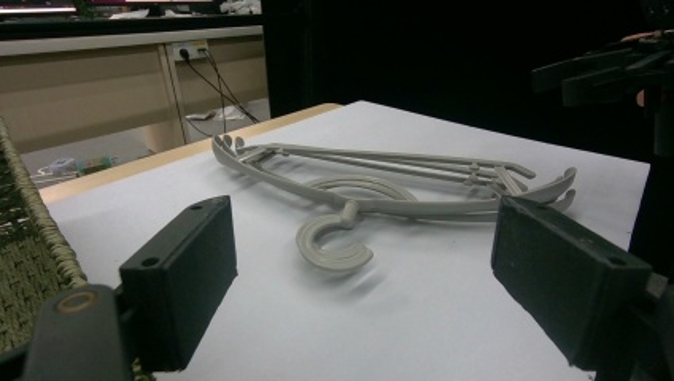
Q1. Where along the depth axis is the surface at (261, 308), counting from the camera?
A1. 10.2 inches

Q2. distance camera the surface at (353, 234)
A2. 13.5 inches

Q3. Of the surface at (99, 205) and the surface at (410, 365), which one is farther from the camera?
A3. the surface at (99, 205)

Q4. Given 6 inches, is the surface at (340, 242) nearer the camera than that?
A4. no

